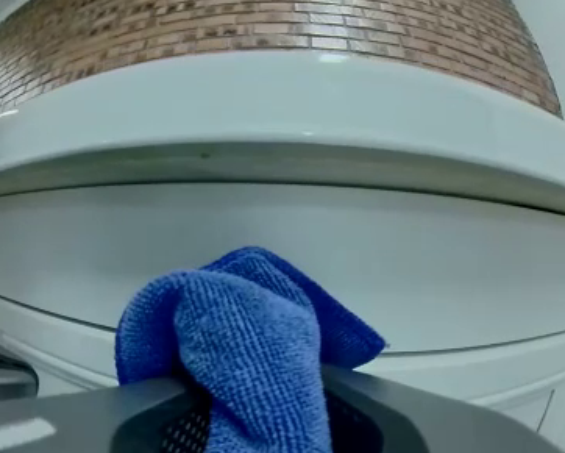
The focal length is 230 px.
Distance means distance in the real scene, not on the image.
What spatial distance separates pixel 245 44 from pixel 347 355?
82.5 cm

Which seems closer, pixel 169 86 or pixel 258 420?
pixel 258 420

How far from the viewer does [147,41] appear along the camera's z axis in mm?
639

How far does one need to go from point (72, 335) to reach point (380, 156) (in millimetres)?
215

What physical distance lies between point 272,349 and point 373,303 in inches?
3.05

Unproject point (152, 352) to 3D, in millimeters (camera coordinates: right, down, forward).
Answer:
(-50, 47, 75)

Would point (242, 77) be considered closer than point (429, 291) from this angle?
Yes

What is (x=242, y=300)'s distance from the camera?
6.7 centimetres

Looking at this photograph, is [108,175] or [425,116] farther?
[108,175]

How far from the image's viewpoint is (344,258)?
12.0 centimetres

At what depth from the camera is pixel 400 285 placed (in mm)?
118

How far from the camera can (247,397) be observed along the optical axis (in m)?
0.05

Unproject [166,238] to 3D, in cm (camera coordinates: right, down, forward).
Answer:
(-6.5, 0.6, 12.4)

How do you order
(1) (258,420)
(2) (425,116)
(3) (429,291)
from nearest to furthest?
(1) (258,420), (2) (425,116), (3) (429,291)

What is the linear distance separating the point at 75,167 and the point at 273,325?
135 mm

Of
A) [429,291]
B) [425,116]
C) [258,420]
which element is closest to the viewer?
[258,420]

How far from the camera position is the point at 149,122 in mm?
88

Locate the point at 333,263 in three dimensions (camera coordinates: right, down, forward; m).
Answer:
(0.026, 0.019, 0.120)

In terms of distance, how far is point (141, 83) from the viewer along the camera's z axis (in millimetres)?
91

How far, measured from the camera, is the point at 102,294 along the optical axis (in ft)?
0.40

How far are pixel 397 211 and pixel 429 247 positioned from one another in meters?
0.03

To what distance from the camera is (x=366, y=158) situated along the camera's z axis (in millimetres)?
96

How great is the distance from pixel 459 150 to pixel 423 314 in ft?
0.28
